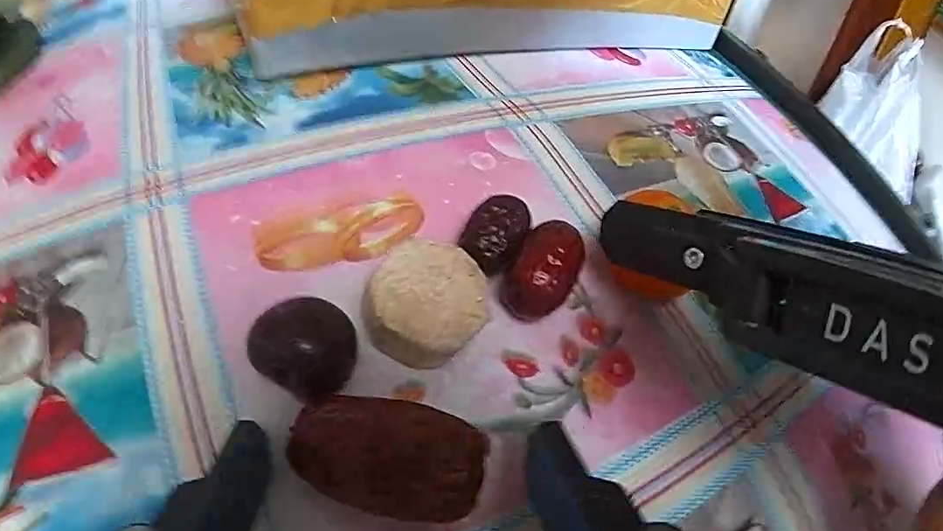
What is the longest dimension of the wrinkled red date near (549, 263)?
About 3.1 cm

